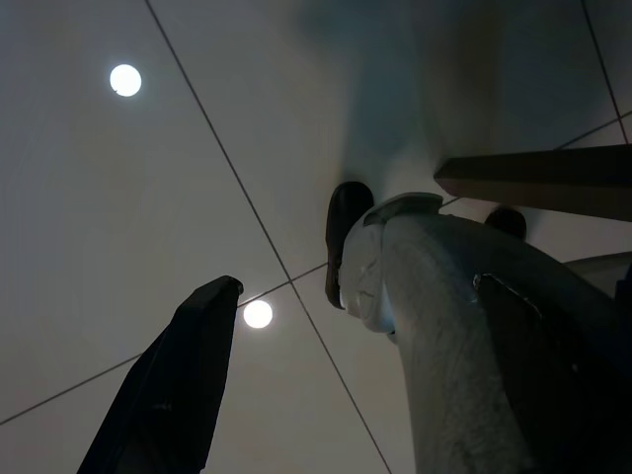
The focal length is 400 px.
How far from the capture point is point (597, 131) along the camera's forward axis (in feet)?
1.979

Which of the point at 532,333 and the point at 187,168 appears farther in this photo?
the point at 187,168

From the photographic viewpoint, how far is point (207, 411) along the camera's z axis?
8.3 centimetres

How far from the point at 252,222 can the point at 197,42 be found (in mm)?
267

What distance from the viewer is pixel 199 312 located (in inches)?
3.40

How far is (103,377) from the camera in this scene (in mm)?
631

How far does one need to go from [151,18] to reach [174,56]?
0.057 meters

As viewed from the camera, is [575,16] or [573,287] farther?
[575,16]

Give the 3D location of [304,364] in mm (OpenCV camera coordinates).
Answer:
(-28, 209, 651)

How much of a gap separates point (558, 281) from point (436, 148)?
0.525m

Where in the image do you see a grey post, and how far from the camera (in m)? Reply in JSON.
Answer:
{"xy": [444, 346], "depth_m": 0.131}

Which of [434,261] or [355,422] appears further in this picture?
[355,422]

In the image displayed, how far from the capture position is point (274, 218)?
24.19 inches

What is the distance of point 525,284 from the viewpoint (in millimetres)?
93

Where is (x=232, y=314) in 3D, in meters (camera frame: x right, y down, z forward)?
(-0.024, 0.021, 0.107)

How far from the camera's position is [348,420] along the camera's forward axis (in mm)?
674

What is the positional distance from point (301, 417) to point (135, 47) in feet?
2.021

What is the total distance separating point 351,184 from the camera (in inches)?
22.86
